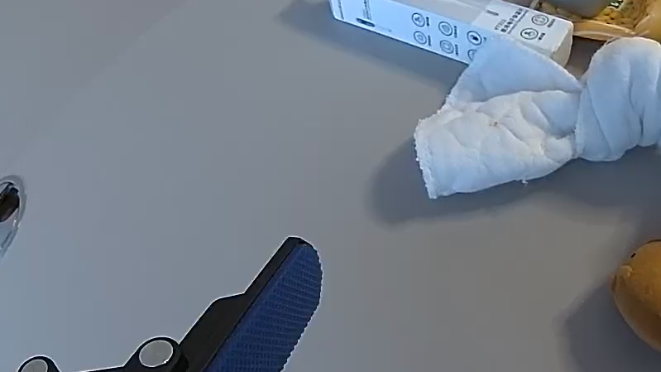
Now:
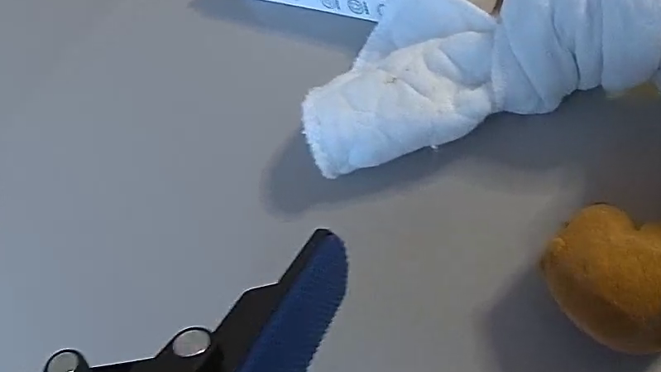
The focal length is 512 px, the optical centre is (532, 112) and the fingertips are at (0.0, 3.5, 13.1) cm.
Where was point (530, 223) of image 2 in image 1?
[598, 249]
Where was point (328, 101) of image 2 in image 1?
[438, 135]
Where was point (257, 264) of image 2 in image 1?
[361, 264]
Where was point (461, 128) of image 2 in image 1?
[547, 169]
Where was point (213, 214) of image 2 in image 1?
[317, 217]
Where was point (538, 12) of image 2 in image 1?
[619, 85]
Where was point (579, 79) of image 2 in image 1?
[641, 139]
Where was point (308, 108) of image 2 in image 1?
[420, 139]
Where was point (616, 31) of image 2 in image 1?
out of view
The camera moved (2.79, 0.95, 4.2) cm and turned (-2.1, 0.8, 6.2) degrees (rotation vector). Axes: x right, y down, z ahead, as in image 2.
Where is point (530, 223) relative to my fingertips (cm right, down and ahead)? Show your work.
Same point in image 1: (598, 249)
Lens distortion: small
Without the rotation = (598, 249) rotated by (2.1, -0.8, -6.2) degrees = (603, 221)
Disparity in x = 603 − 530 = 73 px
Pixels from centre = 603 − 532 = 71 px
Depth = (focal length × move right − pixels from centre × move ahead) ÷ disparity = (512 × 2.79 − 71 × 4.2) ÷ 73 = (1428.48 − 298.2) ÷ 73 = 1130.28 ÷ 73 = 15.5 cm
Right of the camera = (x − centre x) × depth ÷ focal length = (530 − 532) × 15.5 ÷ 512 = -0.1 cm
Down from the camera = (y − centre y) × depth ÷ focal length = (223 − 112) × 15.5 ÷ 512 = 3.4 cm
Offset = (right, down, depth) − fingertips = (-0.1, 3.4, 15.5) − (0.0, 3.5, 13.1) = (-0.1, -0.1, 2.4) cm
Is that point where the fingertips would close? no
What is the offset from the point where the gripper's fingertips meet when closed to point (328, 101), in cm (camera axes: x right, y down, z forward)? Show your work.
Same point in image 1: (438, 135)
Lens distortion: too large to triangulate
Depth by eye ≈ 15.9 cm
Right of the camera ≈ -6.7 cm
Down from the camera ≈ -0.3 cm
Offset = (right, down, depth) − fingertips = (-6.7, -0.3, 15.9) − (0.0, 3.5, 13.1) = (-6.7, -3.8, 2.8) cm
Is that point where the fingertips would close? no
